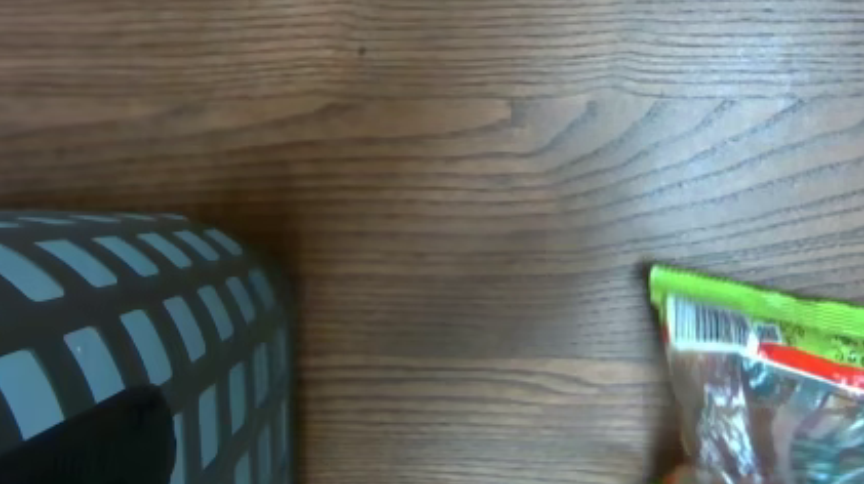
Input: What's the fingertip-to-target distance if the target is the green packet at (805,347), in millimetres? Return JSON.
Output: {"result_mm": 241}
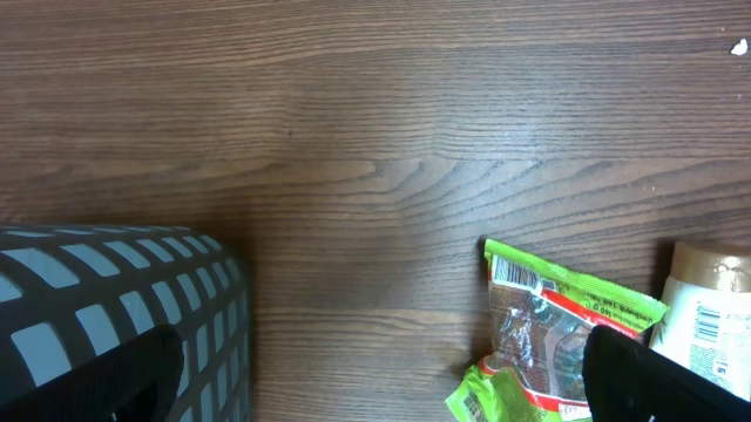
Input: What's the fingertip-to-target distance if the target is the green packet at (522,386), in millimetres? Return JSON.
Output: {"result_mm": 219}
